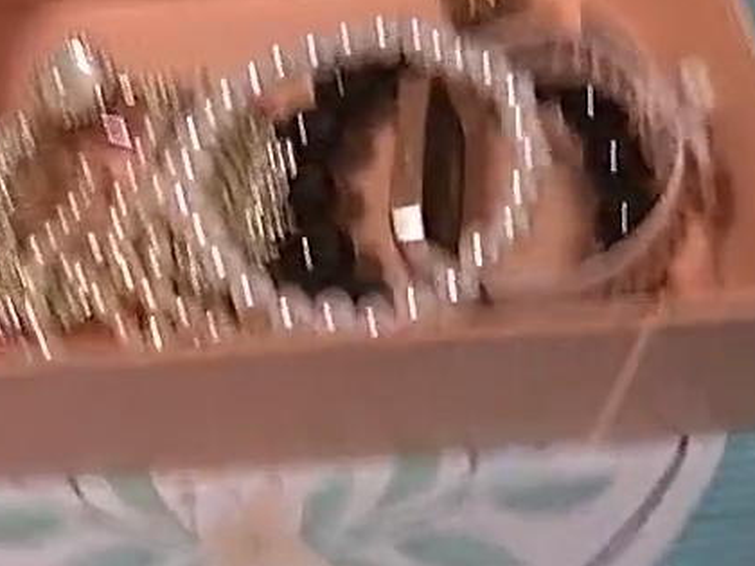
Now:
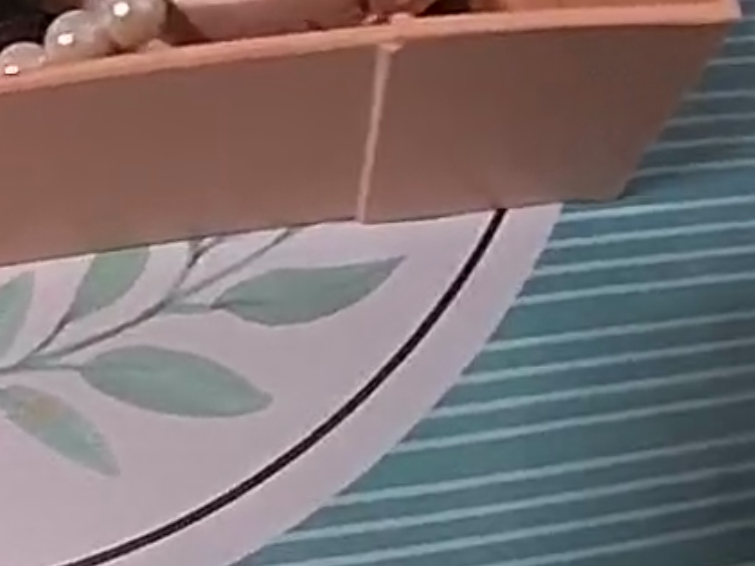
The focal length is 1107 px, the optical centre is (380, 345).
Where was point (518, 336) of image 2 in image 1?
[702, 526]
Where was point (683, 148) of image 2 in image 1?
out of view
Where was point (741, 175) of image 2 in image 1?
out of view
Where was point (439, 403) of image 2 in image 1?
out of view
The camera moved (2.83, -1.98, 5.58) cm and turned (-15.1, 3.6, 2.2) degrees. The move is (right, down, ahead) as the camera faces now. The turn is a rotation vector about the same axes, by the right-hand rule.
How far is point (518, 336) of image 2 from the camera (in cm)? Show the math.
In image 1: (702, 526)
Lens distortion: too large to triangulate
Depth ≈ 14.4 cm
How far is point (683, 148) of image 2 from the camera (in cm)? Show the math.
In image 1: out of view, so can't triangulate
Depth ≈ 15.4 cm
